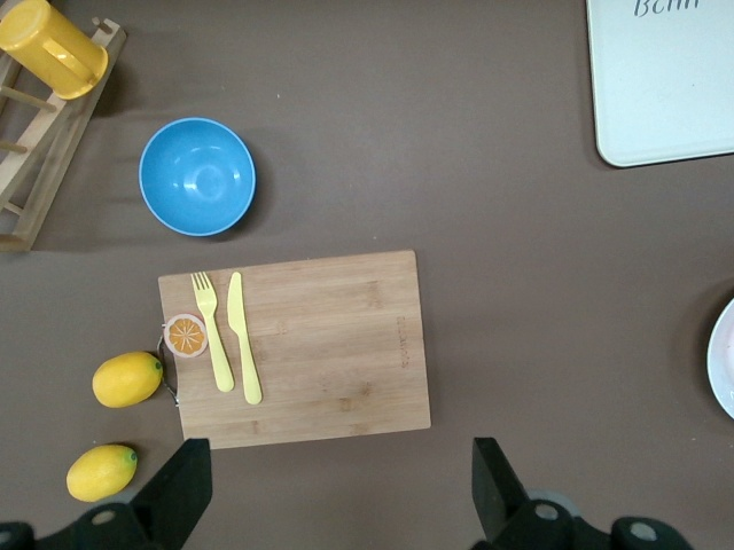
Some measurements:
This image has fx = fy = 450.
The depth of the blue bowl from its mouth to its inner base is 4.0 centimeters.
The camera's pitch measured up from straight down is 5 deg.
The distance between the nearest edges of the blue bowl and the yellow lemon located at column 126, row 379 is 15.9 centimeters.
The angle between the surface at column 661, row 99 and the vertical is 89 deg.
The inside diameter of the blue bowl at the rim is 12.4 centimeters.
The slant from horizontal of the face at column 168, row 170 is 47 deg.
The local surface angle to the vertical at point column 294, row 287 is 89 deg.
